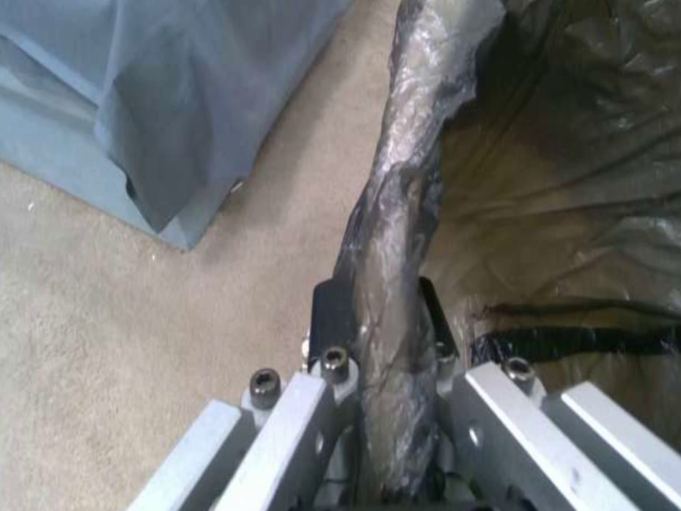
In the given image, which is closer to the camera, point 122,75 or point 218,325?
point 122,75

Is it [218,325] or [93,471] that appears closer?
[93,471]

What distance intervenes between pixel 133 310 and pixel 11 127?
222 millimetres

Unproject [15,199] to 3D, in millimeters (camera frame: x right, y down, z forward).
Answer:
(-475, -61, 511)

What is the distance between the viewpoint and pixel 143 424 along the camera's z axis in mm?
393

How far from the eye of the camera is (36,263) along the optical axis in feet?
1.532

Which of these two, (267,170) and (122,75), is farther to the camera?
(267,170)

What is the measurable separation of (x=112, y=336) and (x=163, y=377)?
80mm

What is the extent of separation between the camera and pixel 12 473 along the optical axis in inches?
13.89

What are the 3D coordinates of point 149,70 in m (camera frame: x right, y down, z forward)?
(-0.149, -0.108, 0.277)

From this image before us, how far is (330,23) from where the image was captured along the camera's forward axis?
0.597 metres

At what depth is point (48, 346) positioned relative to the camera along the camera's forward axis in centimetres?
41.8

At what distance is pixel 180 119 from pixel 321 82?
44.0 centimetres

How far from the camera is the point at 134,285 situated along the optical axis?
0.472 metres

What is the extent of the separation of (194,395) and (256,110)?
262mm

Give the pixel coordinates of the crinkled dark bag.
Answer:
(570, 141)

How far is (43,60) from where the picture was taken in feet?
0.868

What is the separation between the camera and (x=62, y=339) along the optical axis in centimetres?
42.5
